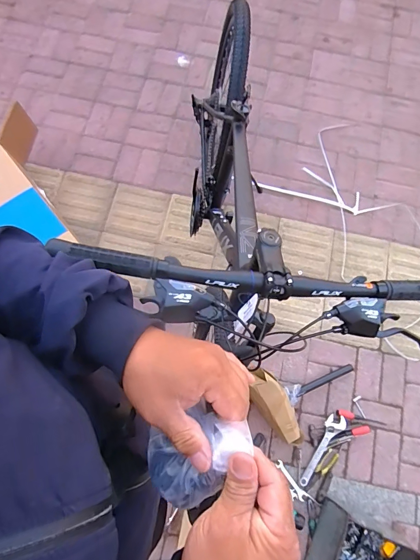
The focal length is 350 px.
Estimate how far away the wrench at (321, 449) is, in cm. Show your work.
Opposite edges: (344, 417), (299, 482)
Real span parallel to the image plane ≈ 29.6 cm
Span in the image = √((344 − 299)² + (482 − 417)²) = 79 px
Depth = focal length × real span / span in the image = 350 × 29.6 / 79 = 131.1 cm
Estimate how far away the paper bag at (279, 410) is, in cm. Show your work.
Opposite edges: (252, 372), (301, 440)
Real span parallel to the image plane ≈ 31.2 cm
Span in the image = √((301 − 252)² + (440 − 372)²) = 84 px
Depth = focal length × real span / span in the image = 350 × 31.2 / 84 = 130.0 cm
